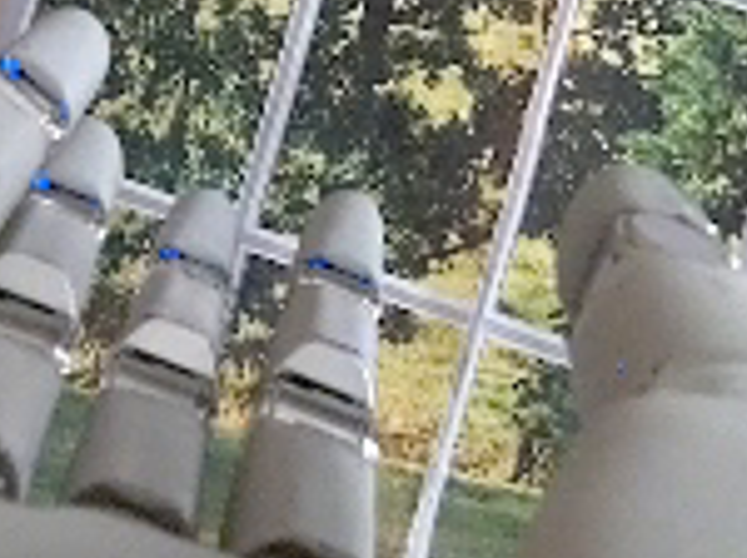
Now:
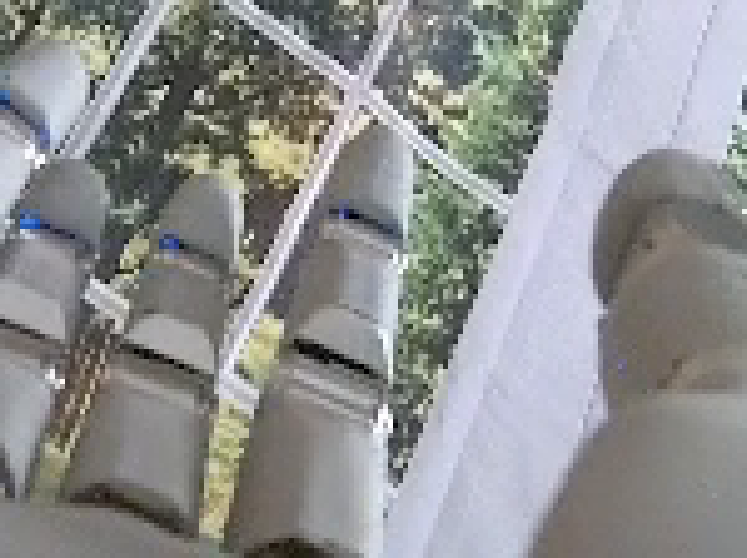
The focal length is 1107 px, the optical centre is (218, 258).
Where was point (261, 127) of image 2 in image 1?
[480, 16]
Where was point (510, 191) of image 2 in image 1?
out of view
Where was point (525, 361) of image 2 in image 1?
out of view
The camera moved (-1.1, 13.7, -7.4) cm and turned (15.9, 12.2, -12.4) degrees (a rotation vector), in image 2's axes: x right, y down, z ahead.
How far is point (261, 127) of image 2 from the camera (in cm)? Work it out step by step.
Match in image 1: (480, 16)
Lens distortion: small, but non-square pixels can throw off triangulation
Depth ≈ 66.5 cm
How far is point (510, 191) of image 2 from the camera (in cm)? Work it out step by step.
Match in image 1: out of view, so can't triangulate
Depth ≈ 72.3 cm
